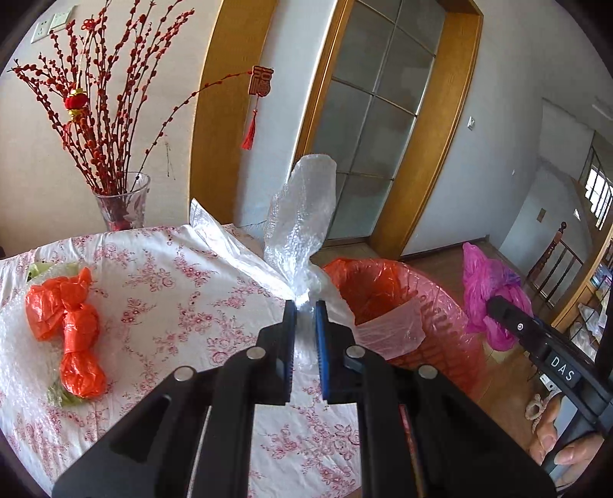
<question>Please report the distance between the lens and the spot at pixel x=228, y=148. Measure in inches. A rough figure will do.</question>
<answer>26in</answer>
<question>distance camera the spot at pixel x=140, y=335
Measure in inches. A rough figure will do.</question>
<answer>8in</answer>
<question>Tell me the distance from the viewpoint to the spot at pixel x=367, y=230. Measure in inches. A rough figure will do.</question>
<answer>71in</answer>
<question>the depth at the spot at pixel x=380, y=205? Measure in inches. A rough figure will do.</question>
<answer>66in</answer>
<question>Is the spot at pixel x=176, y=343 in excess of 6.1in from the lens?</question>
<answer>Yep</answer>
<question>Can you tell how far the spot at pixel x=479, y=373 is from the camera? Measure in inches. A rough figure will do.</question>
<answer>9in</answer>
<question>Find the real distance, not the image one, between the spot at pixel x=380, y=205 and the spot at pixel x=140, y=335. Measure in inches. A rough figure will do.</question>
<answer>67in</answer>
<question>Estimate how far from the lens the spot at pixel x=242, y=169 is. Measure in inches. A rough figure will do.</question>
<answer>29in</answer>
